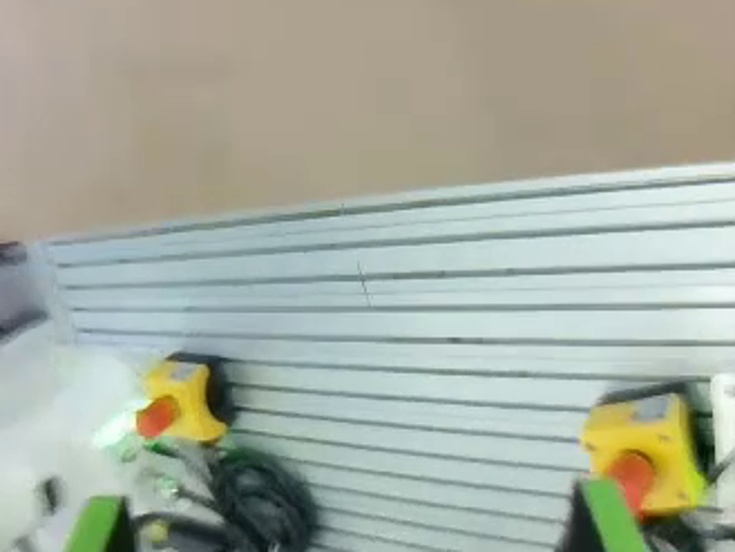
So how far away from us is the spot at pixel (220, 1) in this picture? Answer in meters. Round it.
0.48 m

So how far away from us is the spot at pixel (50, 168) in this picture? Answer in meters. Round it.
0.65 m

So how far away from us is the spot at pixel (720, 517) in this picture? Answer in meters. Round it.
0.56 m

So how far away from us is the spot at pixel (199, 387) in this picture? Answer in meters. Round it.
0.82 m

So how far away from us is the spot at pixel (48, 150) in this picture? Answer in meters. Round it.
0.64 m

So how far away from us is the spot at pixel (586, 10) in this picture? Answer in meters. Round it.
0.37 m

